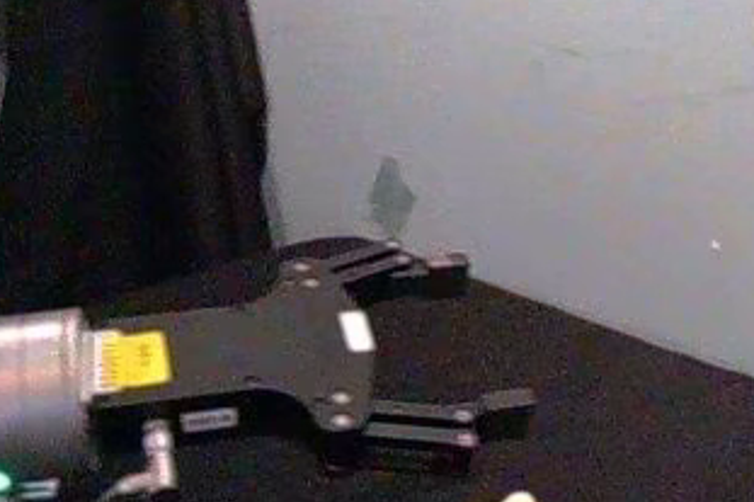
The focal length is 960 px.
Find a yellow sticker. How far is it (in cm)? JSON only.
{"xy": [129, 357], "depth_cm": 32.6}
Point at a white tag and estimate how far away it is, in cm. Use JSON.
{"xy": [357, 326], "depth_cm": 34.7}
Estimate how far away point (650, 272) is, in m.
0.608
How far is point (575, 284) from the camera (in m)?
0.666
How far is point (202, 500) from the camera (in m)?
0.509
